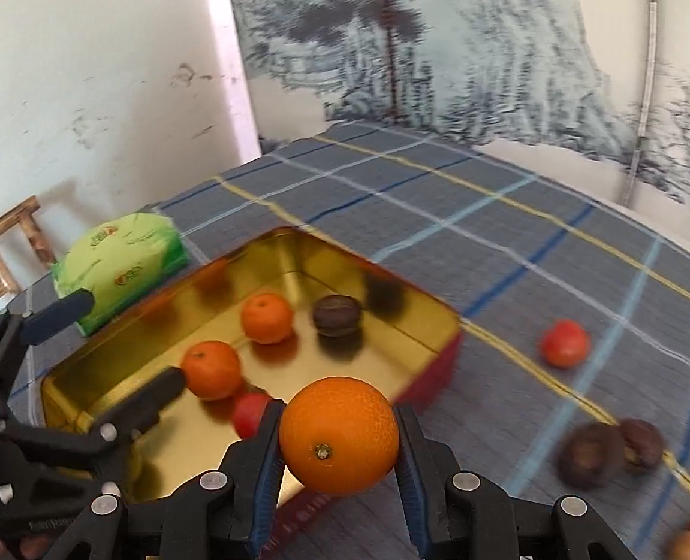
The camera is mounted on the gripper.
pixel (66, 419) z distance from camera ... 19.1 cm
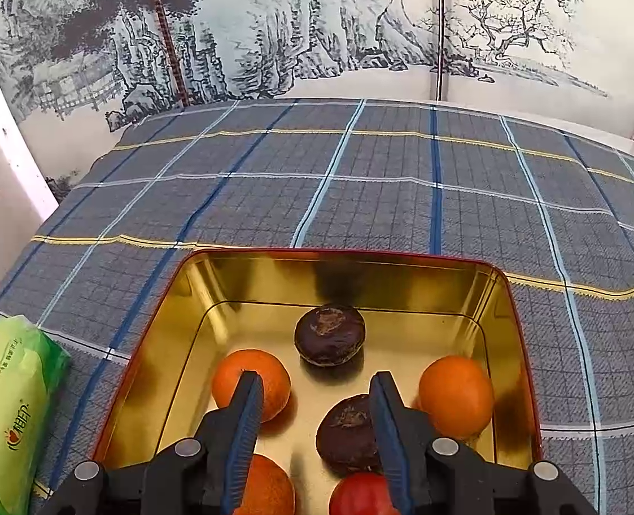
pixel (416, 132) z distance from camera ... 39.0 cm
